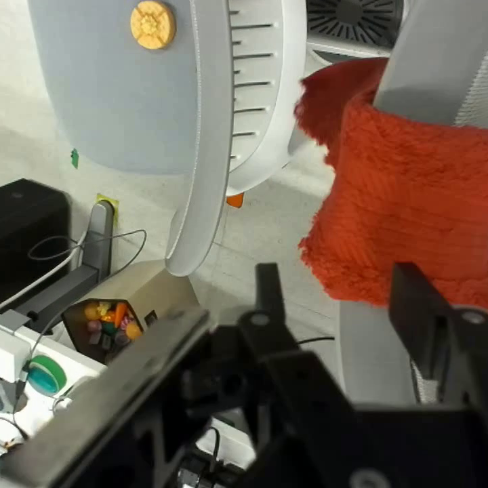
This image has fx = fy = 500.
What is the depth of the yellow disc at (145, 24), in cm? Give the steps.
Actual span: about 7.5 cm
Edges: (130, 24), (174, 24)
Span in the image = 174 - 130 = 44 px
Depth = focal length * actual span / span in the image = 500 * 7.5 / 44 = 85.2 cm
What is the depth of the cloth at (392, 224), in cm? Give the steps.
Actual span: about 9.4 cm
Edges: (358, 300), (438, 125)
Span in the image = sqrt((438 - 358)^2 + (300 - 125)^2) = 192 px
Depth = focal length * actual span / span in the image = 500 * 9.4 / 192 = 24.5 cm
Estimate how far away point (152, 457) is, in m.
0.09
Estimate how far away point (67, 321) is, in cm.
148.9
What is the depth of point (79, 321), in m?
1.52
